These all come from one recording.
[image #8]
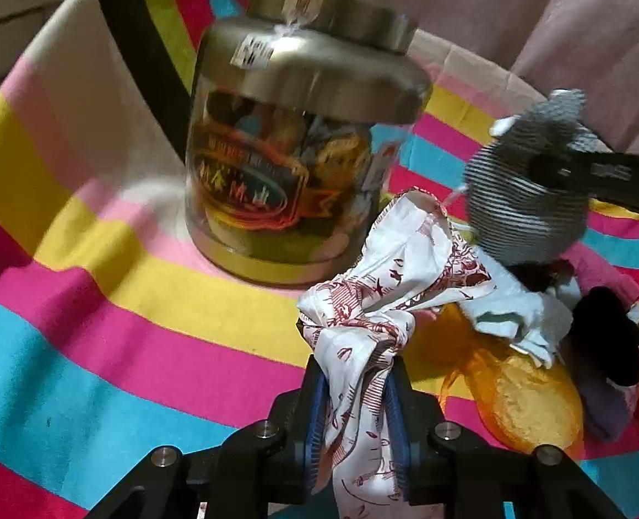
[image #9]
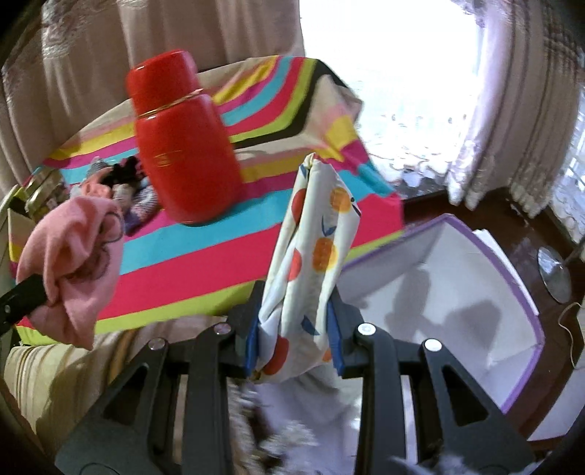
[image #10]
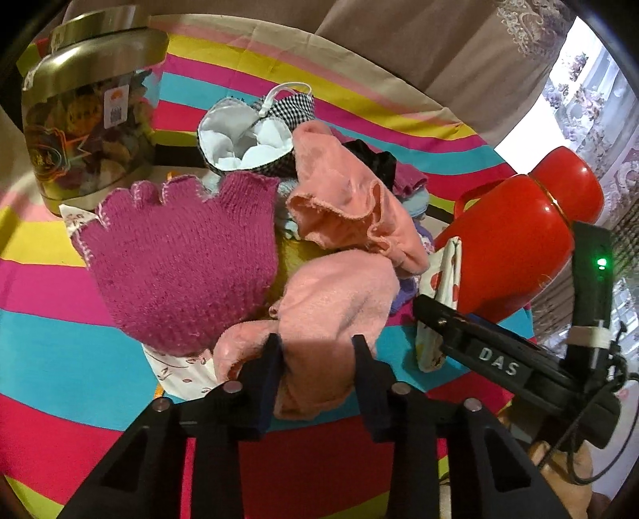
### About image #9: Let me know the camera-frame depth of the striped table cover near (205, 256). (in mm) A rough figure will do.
265

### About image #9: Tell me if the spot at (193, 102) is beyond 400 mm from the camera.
no

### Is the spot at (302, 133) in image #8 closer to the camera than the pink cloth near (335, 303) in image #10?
no

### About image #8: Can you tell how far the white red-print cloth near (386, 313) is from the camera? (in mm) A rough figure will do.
117

